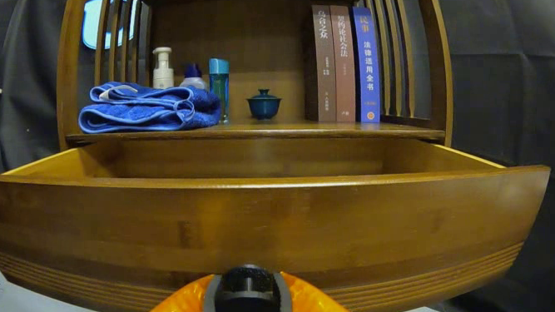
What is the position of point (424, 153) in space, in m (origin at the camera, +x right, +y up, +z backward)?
(0.196, 0.005, -0.324)

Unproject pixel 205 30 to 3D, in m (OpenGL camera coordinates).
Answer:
(-0.172, 0.363, -0.598)

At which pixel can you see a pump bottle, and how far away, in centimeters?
(162, 68), 49.6 centimeters

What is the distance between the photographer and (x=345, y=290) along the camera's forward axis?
152mm

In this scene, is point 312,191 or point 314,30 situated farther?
point 314,30

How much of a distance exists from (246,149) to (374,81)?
11.54 inches

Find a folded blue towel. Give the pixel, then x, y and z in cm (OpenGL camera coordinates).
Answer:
[148, 106], at (-16.4, 7.4, -31.7)

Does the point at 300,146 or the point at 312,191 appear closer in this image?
the point at 312,191

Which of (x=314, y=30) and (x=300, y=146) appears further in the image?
(x=314, y=30)

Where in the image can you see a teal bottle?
(219, 83)

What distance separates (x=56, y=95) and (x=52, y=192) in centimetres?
109.9

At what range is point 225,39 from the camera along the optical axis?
1.989ft

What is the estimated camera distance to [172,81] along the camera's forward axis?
1.689 ft

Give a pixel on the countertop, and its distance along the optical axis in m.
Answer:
(285, 129), 0.318 m

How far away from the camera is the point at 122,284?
0.457 ft

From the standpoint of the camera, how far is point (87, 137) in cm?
30.0

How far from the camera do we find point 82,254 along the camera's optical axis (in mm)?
133

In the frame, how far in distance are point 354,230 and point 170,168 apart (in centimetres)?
32.3

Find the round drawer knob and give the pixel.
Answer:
(247, 298)

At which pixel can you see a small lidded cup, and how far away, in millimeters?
(264,103), 530 millimeters

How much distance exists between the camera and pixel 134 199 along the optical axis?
130 mm

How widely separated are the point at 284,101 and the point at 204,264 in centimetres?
55.4

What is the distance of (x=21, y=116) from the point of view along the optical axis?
78.8 cm
